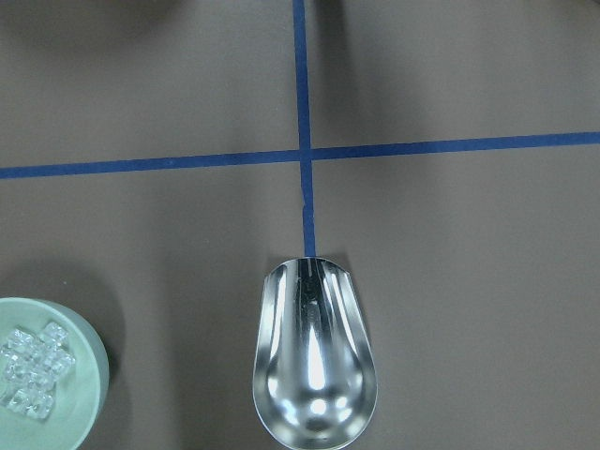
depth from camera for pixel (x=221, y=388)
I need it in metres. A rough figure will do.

0.38 m

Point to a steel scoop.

(x=313, y=366)

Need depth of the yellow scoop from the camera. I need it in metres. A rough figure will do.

yellow scoop not found

